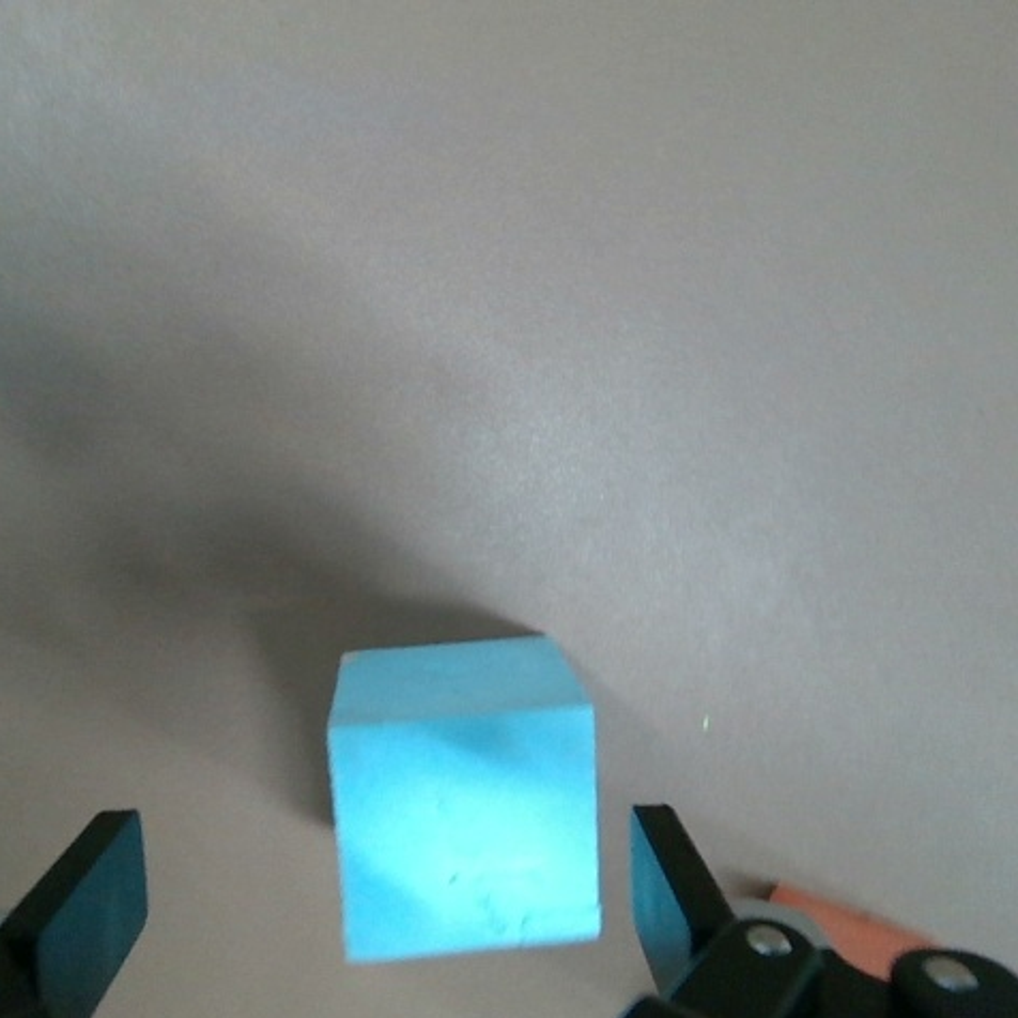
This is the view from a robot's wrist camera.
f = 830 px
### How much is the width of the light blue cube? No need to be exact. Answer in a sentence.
The light blue cube is roughly 6 centimeters across.

